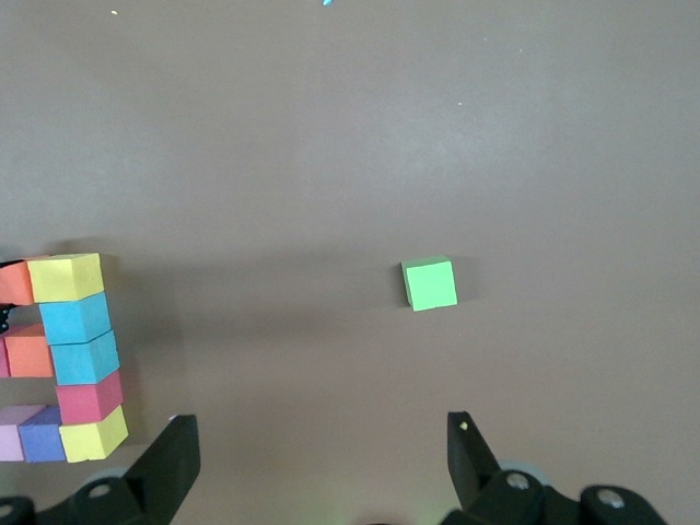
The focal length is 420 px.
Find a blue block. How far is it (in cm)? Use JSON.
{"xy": [71, 322], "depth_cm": 58.4}
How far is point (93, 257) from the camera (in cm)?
61.4
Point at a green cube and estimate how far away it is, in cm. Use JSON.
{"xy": [429, 278], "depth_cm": 55.3}
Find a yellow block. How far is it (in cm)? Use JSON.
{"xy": [61, 278], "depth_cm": 57.2}
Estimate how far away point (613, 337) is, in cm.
61.5
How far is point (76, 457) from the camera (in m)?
0.625
